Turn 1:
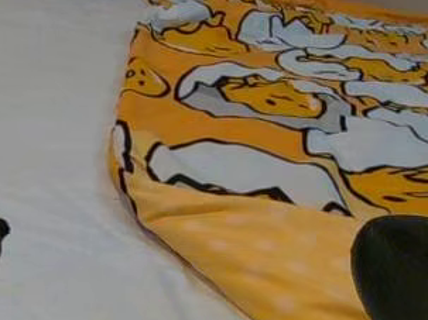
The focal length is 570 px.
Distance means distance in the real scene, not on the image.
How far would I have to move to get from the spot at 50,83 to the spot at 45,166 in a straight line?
Around 184 mm.

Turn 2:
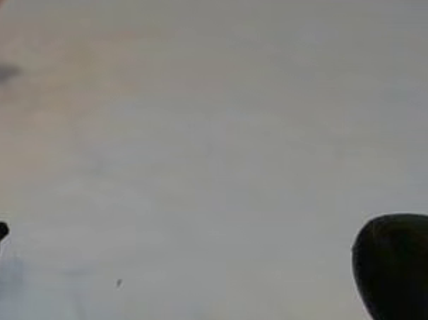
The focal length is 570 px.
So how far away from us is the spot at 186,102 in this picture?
Around 569 mm.

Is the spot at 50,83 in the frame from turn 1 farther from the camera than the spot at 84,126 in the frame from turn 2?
Yes.

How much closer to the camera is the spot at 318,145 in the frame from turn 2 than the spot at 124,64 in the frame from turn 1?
152 mm.

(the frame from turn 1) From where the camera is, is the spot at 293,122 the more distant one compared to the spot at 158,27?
No.

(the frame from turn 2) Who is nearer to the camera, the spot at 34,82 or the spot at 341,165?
The spot at 341,165.

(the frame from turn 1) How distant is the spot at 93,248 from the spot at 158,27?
Around 530 mm.

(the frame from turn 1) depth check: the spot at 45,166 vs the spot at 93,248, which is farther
The spot at 45,166.

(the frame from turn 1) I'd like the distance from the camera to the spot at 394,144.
Around 547 mm.

